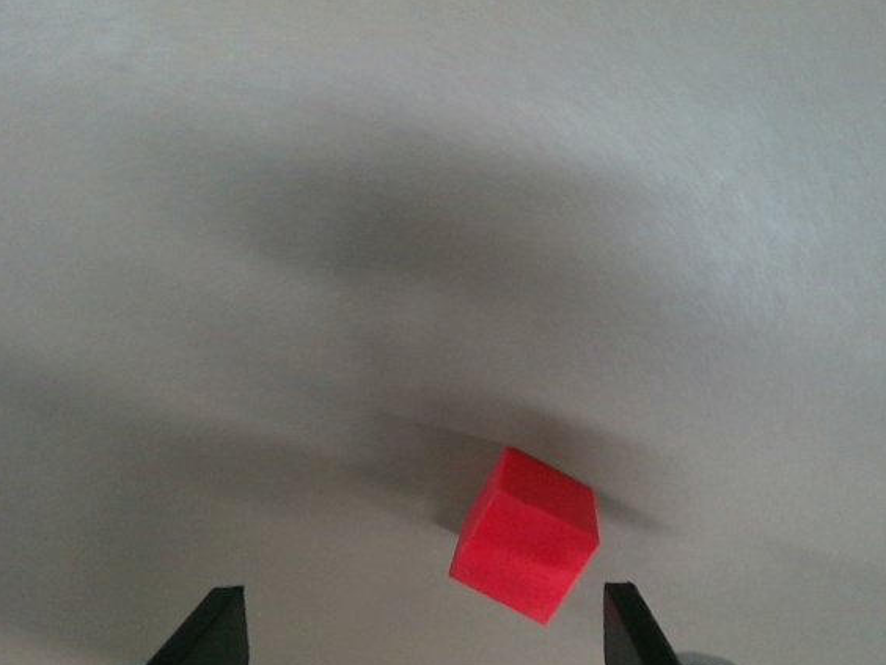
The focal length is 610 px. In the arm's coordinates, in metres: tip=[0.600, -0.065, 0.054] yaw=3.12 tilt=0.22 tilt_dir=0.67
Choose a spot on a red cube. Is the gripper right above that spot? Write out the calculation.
Red cube: at (530, 532)
Spot straight below the gripper: (459, 502)
Error right in the image ≈ 0.026 m
Error up in the image ≈ 0.008 m (measured in the arm's xy plane; from this camera angle, the point appears below the landing spot)
Image right, in the arm's axes = (cos(yaw), sin(yaw)) = (cos(3.12), sin(3.12)) = (-1.000, 0.022)
Image up, in the arm's axes = (-sin(yaw), cos(yaw)) = (-0.022, -1.000)
Move = error right × image right + error up × image up = 0.026 × (-1.000, 0.022) + 0.008 × (-0.022, -1.000) = (-0.026, -0.007) m
Goal = tip + move = (0.600, -0.065) + (-0.026, -0.007) = (0.574, -0.072) m
Distance to move = √((-0.026)² + (-0.007)²) = 0.027 m
Lined up (within 0.02 m)? 0.027 ≥ 0.02, so no
